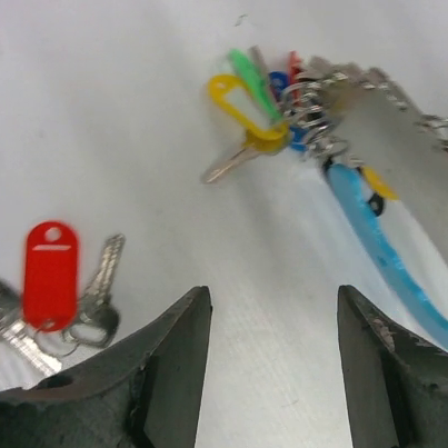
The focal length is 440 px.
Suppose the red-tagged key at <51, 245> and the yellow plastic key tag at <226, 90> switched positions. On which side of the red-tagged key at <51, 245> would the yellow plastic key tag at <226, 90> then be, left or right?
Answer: Left
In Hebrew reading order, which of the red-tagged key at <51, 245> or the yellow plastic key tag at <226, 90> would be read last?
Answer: The red-tagged key
